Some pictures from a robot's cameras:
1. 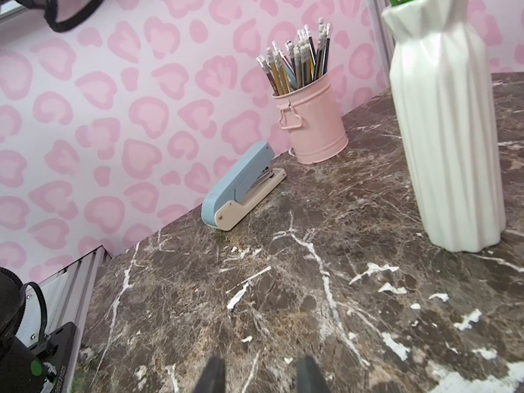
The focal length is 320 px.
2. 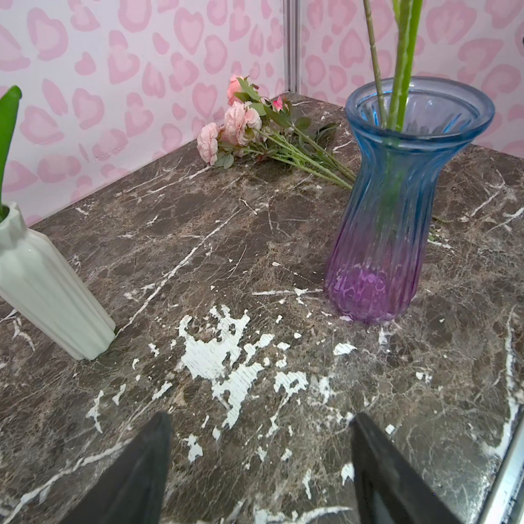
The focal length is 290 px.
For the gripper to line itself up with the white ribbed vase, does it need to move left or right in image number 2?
Left.
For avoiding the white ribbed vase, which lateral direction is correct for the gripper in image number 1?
Left.
